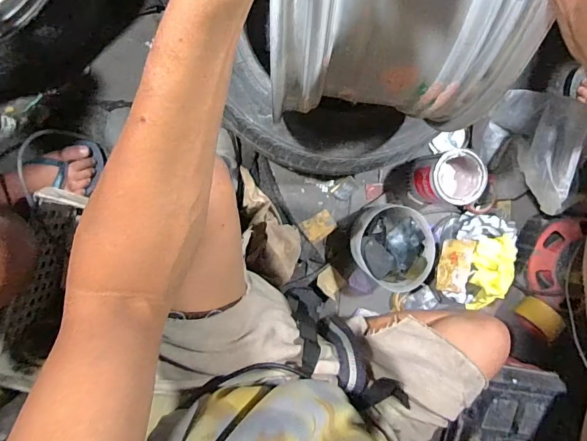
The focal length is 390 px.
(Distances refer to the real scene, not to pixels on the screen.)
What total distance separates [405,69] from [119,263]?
0.344 m

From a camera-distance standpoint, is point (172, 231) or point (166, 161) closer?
point (166, 161)

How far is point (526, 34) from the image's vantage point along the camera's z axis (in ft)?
1.158

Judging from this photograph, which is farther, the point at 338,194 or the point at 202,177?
the point at 338,194

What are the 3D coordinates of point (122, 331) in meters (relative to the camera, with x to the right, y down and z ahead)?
(-0.115, 0.075, 0.261)

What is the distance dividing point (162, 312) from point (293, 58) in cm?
26.4

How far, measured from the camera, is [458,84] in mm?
412

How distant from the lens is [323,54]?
38.1cm

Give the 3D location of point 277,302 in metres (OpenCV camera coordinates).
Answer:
(-0.023, 0.115, 0.546)

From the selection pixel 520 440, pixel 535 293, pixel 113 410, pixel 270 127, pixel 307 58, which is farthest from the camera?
pixel 535 293

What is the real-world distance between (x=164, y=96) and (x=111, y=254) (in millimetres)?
111

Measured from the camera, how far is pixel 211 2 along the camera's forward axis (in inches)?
7.55

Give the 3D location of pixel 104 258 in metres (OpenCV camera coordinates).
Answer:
(-0.126, 0.025, 0.258)

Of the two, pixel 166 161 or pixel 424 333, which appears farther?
pixel 424 333

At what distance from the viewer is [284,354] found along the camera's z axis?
0.464m

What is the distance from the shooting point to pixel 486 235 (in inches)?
32.71

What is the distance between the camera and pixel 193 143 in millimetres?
246

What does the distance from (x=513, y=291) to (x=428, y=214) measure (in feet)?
0.962

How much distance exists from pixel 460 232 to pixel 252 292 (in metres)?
0.524

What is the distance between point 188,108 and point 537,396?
0.787m

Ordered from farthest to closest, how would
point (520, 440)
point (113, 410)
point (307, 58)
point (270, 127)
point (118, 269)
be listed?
point (520, 440) → point (270, 127) → point (307, 58) → point (118, 269) → point (113, 410)

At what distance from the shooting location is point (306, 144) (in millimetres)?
645

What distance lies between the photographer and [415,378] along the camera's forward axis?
1.922 feet
